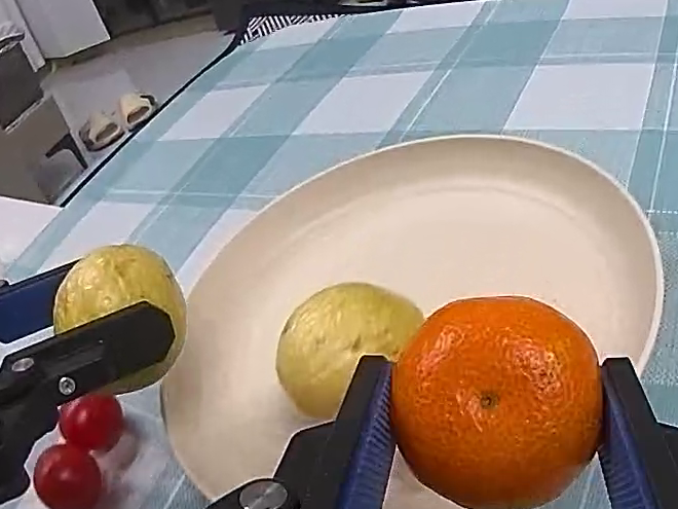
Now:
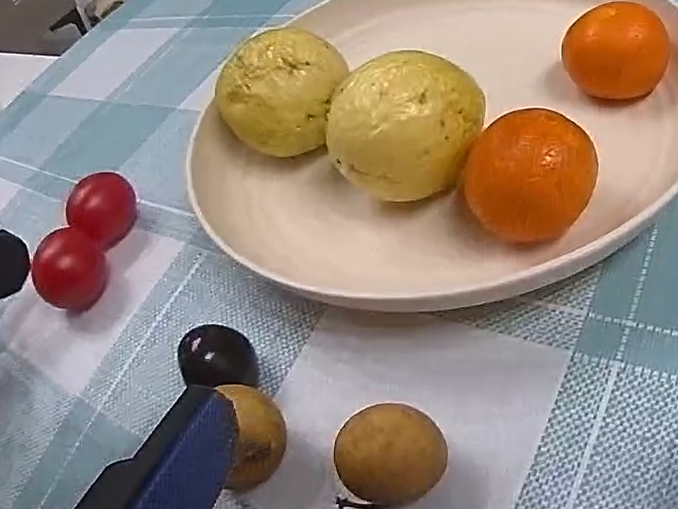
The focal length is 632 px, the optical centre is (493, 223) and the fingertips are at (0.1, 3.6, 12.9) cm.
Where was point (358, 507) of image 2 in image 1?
out of view
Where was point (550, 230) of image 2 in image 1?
[489, 461]
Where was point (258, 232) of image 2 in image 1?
[228, 460]
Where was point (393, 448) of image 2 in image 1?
out of view
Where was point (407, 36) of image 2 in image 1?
[360, 228]
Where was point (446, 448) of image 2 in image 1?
out of view
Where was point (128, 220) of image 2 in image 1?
[117, 430]
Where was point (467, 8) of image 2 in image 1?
[417, 192]
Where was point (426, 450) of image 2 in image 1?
out of view
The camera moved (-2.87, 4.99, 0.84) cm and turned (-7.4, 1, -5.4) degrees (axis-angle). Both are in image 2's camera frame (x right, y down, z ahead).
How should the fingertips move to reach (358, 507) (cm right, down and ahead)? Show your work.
In image 1: out of view, so can't triangulate
Estimated depth ≈ 15.6 cm
Right of the camera ≈ -3.7 cm
Down from the camera ≈ 7.7 cm
From the fingertips = (right, down, depth) − fingertips = (-3.7, 7.7, 15.6) − (0.1, 3.6, 12.9) = (-3.8, 4.1, 2.7) cm
Would the fingertips close on that exact spot? no
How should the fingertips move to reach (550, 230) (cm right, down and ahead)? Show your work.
In image 1: (489, 461)
Lens distortion: too large to triangulate
Estimated depth ≈ 19.8 cm
Right of the camera = (x − centre x) × depth ÷ focal length = (550 − 493) × 19.8 ÷ 632 = 1.8 cm
Down from the camera = (y − centre y) × depth ÷ focal length = (230 − 223) × 19.8 ÷ 632 = 0.2 cm
From the fingertips = (right, down, depth) − fingertips = (1.8, 0.2, 19.8) − (0.1, 3.6, 12.9) = (1.7, -3.4, 6.9) cm
Would the fingertips close on that exact spot? no
